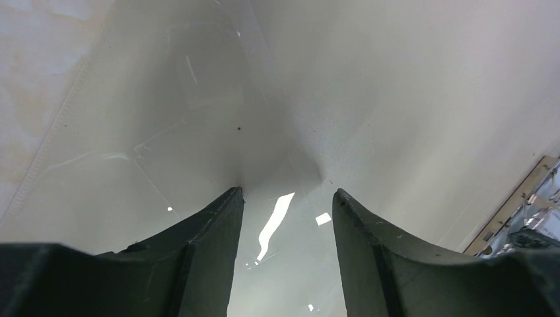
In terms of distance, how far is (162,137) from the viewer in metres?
0.130

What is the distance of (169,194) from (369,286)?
10.2 cm

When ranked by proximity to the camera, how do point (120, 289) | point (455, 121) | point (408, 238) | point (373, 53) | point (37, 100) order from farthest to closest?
point (455, 121) → point (373, 53) → point (37, 100) → point (408, 238) → point (120, 289)

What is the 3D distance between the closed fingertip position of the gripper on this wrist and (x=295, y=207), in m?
0.015

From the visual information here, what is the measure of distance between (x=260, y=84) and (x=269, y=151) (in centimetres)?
3.3

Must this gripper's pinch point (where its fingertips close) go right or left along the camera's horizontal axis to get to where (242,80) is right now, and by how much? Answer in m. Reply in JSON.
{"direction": "left", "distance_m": 0.020}

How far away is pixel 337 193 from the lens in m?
0.135

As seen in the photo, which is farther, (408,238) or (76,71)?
(76,71)

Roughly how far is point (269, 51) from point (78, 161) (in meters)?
0.098

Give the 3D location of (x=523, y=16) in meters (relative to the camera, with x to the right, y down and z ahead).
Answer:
(0.132, -0.079, 0.156)

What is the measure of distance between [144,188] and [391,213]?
143mm

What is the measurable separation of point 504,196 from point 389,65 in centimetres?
13.7

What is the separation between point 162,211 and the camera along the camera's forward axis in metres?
0.142

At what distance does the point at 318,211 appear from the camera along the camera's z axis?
0.165 meters

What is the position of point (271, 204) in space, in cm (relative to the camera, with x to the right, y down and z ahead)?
(-0.7, 2.5, 15.6)

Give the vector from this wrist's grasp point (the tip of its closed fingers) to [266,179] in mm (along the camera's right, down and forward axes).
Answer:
(-10, -8, 1)

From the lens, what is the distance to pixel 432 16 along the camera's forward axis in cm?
14.3

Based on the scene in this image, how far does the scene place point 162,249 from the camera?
0.235 feet

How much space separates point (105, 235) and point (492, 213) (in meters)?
0.246

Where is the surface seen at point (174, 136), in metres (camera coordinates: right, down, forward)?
(-0.051, -0.010, 0.131)

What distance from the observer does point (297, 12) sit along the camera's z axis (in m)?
0.127

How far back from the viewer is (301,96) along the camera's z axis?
140 millimetres

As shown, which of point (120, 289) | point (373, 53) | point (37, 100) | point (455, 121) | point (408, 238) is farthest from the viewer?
point (455, 121)

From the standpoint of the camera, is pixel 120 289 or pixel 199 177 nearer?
pixel 120 289

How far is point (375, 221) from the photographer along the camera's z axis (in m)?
0.098

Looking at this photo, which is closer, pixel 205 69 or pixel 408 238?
pixel 408 238

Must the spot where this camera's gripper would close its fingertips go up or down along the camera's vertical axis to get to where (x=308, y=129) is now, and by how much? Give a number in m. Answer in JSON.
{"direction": "up", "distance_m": 0.034}
